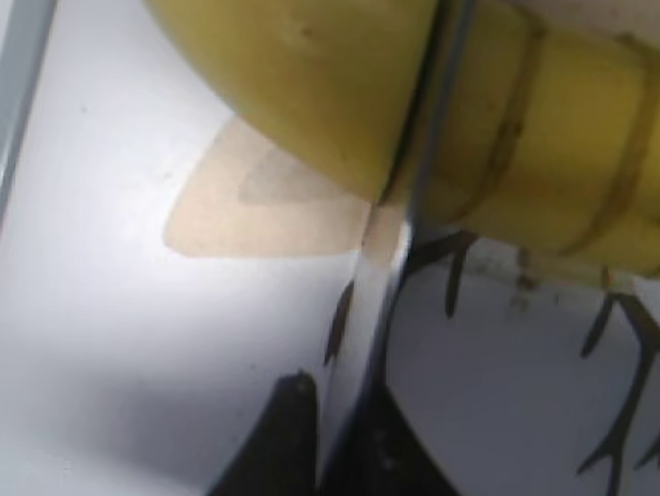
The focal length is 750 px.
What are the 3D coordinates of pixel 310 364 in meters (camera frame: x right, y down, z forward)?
(-0.004, 0.022, 0.146)

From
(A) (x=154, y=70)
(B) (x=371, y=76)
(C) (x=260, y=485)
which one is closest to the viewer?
(C) (x=260, y=485)

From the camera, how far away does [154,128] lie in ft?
0.462

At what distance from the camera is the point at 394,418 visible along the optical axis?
0.104m

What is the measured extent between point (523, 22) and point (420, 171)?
2.6cm

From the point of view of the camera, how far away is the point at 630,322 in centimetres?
14.3

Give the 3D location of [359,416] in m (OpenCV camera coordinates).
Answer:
(0.004, 0.023, 0.104)

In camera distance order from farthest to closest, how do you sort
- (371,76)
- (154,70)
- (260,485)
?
(154,70) → (371,76) → (260,485)

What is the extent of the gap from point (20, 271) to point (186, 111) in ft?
0.146

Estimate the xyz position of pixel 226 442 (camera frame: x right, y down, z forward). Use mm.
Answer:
(-20, 38, 148)

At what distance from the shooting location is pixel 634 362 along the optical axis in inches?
5.67

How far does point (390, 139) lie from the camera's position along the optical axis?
11.1 centimetres

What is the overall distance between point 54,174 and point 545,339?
0.098m

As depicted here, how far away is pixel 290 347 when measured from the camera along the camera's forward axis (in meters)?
0.145

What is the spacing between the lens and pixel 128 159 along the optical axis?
142 millimetres

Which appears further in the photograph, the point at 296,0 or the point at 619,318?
the point at 619,318

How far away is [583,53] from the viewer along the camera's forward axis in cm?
10.7

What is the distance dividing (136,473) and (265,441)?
0.064 metres

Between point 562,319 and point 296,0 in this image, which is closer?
point 296,0

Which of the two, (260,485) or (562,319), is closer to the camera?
(260,485)

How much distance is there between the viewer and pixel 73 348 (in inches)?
5.77
